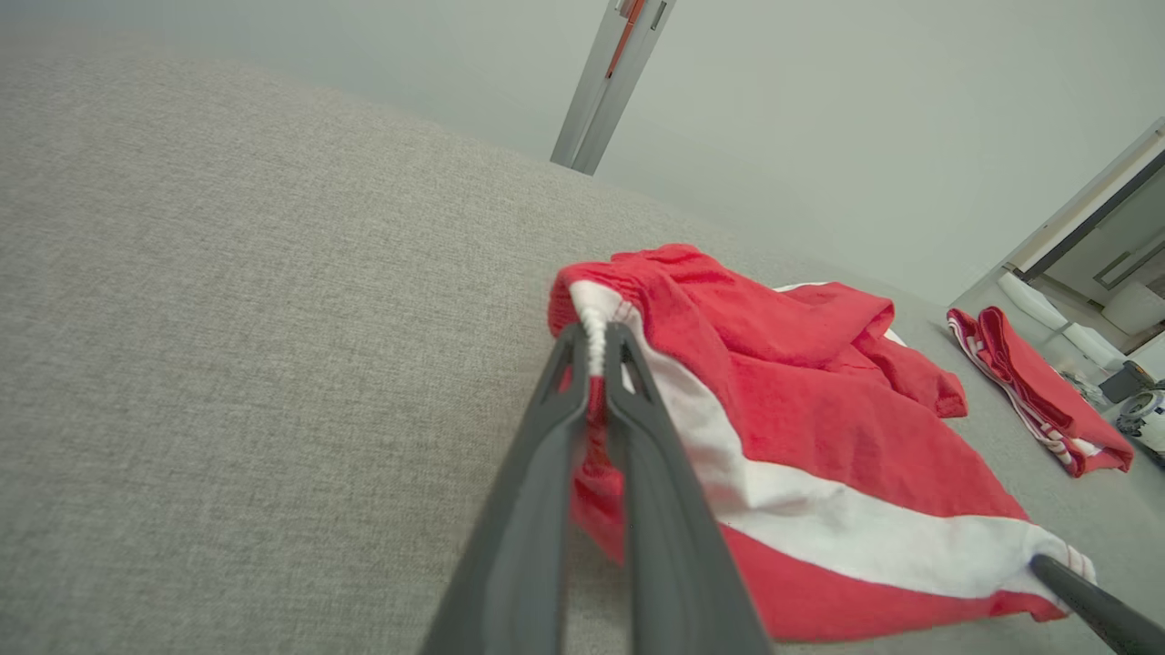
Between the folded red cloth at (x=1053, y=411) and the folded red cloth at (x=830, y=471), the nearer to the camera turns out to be the folded red cloth at (x=830, y=471).
